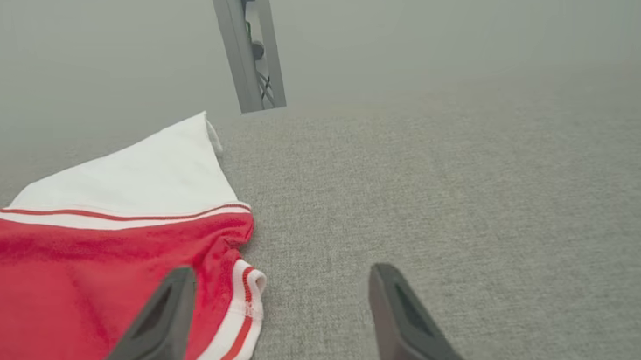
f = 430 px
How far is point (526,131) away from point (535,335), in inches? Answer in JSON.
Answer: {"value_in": 6.3}
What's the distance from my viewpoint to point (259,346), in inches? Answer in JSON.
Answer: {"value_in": 6.1}
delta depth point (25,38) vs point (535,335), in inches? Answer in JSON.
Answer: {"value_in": 16.8}
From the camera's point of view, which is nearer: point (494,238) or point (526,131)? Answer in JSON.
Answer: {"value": "point (494,238)"}
